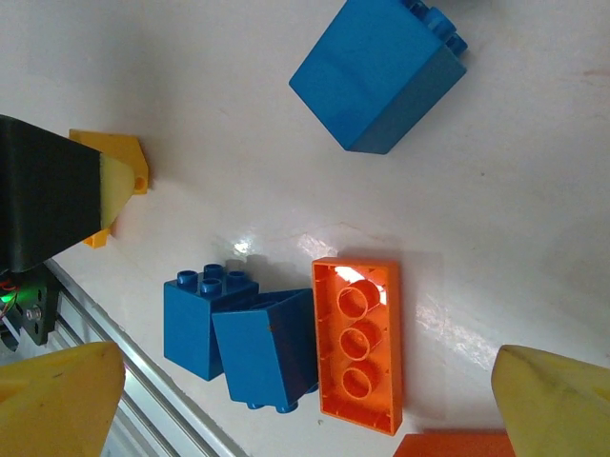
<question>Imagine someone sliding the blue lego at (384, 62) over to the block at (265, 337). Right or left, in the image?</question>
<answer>left</answer>
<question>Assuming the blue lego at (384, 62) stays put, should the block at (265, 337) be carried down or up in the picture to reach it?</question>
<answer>up</answer>
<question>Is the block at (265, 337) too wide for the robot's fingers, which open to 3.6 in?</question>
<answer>nope</answer>
